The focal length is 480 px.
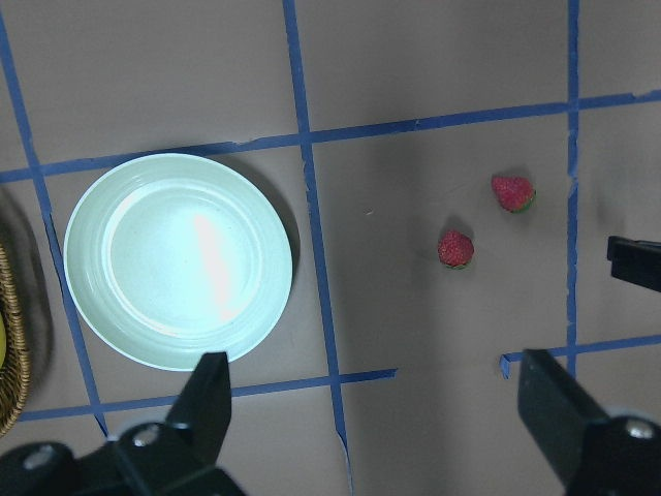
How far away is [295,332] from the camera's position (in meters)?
0.47

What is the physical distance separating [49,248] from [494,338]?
42.9cm

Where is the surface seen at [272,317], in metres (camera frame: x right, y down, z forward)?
(-0.061, 0.066, 0.445)

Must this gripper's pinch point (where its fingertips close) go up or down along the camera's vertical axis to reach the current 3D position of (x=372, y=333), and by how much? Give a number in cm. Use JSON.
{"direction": "down", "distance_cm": 4.6}

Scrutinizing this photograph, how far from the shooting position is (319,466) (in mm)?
506

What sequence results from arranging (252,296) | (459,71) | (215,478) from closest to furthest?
(215,478) < (459,71) < (252,296)

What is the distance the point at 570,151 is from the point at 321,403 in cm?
33.8

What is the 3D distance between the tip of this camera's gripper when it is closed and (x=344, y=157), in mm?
295

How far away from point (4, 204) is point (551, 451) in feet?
1.56

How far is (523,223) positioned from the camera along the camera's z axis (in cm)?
45.1

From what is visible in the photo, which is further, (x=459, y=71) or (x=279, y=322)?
(x=279, y=322)

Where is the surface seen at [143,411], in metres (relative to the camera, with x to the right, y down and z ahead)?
(-0.196, 0.166, 0.483)

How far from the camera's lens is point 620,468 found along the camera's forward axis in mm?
86

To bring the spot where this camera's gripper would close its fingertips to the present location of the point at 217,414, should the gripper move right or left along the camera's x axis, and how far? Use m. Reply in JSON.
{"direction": "left", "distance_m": 0.044}

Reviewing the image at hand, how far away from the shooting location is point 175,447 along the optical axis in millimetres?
96

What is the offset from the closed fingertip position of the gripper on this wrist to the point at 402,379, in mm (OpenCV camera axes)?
(52, 96, 326)

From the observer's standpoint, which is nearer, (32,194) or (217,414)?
(217,414)

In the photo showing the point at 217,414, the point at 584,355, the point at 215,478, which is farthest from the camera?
the point at 584,355

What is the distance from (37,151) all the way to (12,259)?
0.10 m

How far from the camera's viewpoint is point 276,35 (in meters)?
0.40

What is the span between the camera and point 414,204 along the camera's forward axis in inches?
17.43

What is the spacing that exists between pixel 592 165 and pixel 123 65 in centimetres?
42.1

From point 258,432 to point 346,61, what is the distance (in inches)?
14.48

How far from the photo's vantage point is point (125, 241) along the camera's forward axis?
17.06 inches

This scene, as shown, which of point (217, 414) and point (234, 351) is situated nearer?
point (217, 414)

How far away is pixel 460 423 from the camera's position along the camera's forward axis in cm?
50.0

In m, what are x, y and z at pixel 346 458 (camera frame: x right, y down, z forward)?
(0.008, 0.222, 0.505)
